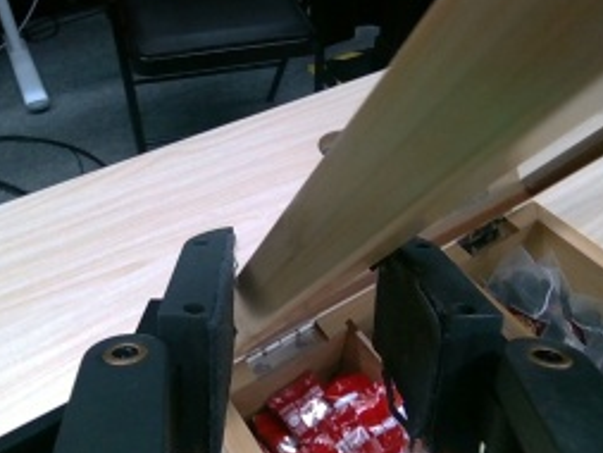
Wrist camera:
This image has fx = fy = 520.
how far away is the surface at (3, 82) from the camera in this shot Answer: 1.66 m or so.
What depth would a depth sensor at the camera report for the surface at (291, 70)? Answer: Around 1.81 m.
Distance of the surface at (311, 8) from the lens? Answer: I'd say 1.23 m.
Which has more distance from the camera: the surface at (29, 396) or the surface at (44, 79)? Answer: Probably the surface at (44, 79).
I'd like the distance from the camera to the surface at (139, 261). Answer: Depth: 0.36 m.
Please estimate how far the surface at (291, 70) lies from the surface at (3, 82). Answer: I get 0.96 m.
